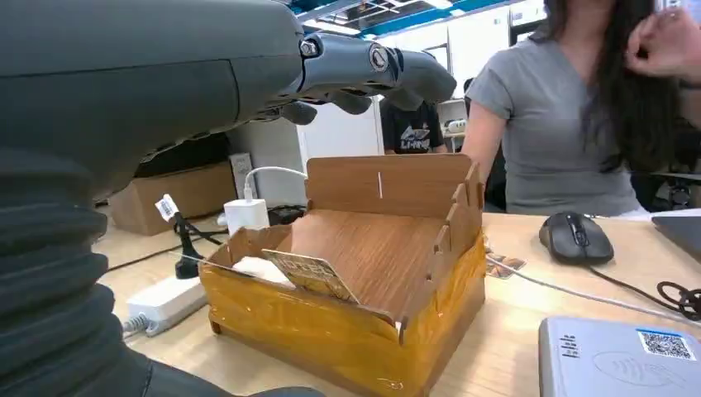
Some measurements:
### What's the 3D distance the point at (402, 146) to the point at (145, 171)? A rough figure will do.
About 1.6 metres

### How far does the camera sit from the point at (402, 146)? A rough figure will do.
About 2.1 metres

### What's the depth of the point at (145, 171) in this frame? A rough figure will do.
About 0.7 metres

